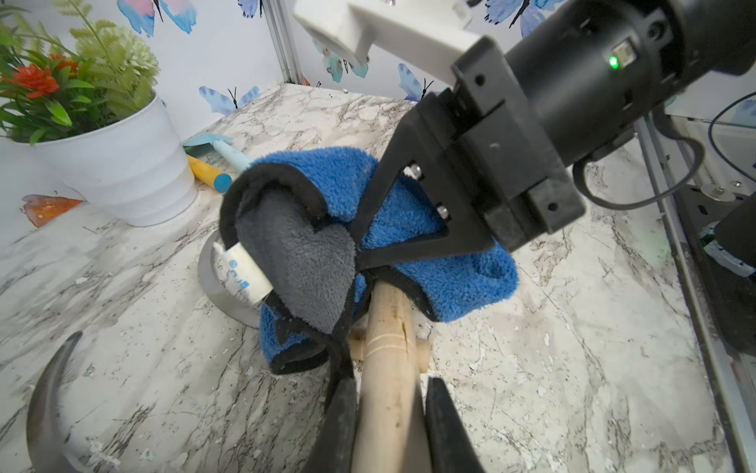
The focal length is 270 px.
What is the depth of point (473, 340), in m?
0.223
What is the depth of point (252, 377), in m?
0.213
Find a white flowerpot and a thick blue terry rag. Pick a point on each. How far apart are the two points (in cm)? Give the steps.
White flowerpot: pixel (124, 164), depth ≈ 26.9 cm
Thick blue terry rag: pixel (453, 284), depth ≈ 12.9 cm
Gap across the image ≈ 31.0 cm
Depth gap = 26.9 - 12.9 = 14.0 cm
Total distance = √(gap across the image² + depth gap²) = √(31.0² + 14.0²) = 34.0 cm
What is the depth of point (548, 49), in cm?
9.2
